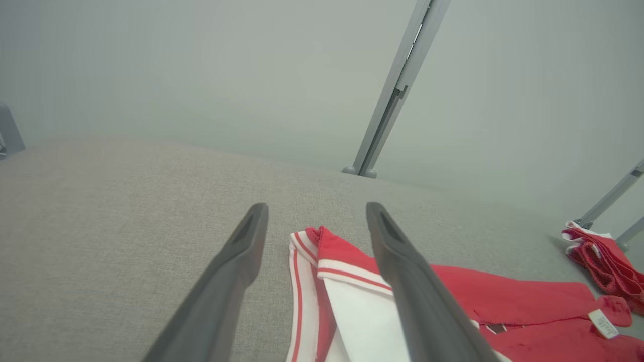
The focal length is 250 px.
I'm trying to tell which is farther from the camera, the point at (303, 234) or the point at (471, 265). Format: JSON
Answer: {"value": "point at (471, 265)"}
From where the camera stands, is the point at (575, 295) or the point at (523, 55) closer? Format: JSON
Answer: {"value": "point at (575, 295)"}
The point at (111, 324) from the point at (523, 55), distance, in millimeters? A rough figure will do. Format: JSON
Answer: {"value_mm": 910}
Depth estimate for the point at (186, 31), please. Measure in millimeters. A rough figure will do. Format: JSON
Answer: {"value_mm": 522}
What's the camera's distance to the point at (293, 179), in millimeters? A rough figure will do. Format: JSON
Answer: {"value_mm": 379}
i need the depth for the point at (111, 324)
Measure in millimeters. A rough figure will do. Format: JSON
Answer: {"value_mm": 168}
